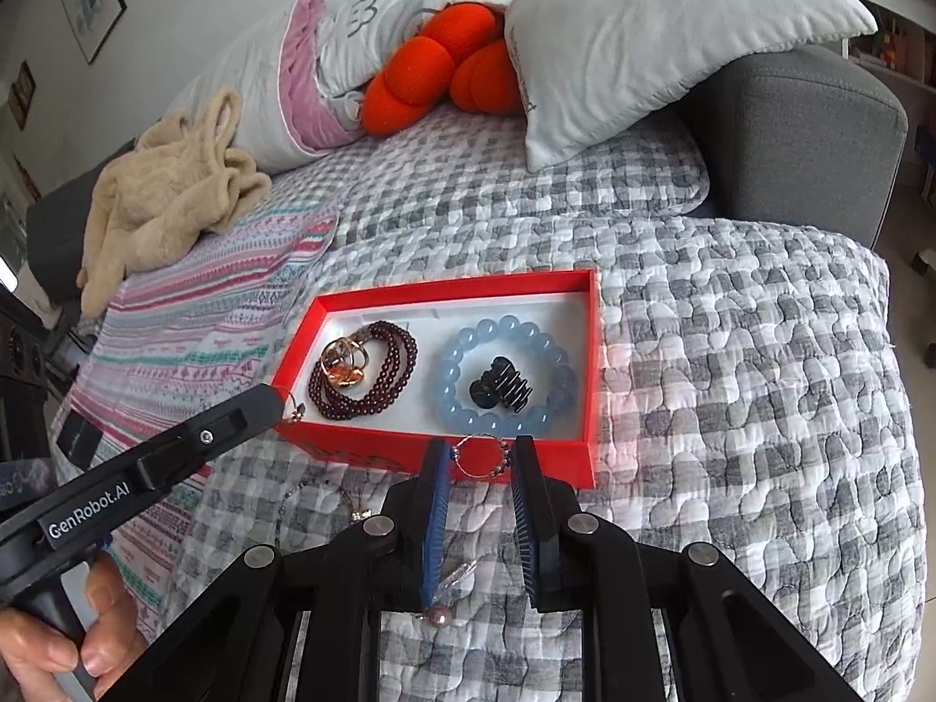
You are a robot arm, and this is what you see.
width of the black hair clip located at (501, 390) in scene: 2.4 cm
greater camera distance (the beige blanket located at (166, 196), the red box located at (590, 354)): the beige blanket
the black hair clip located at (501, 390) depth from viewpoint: 17.1 cm
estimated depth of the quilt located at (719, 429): 17.6 cm
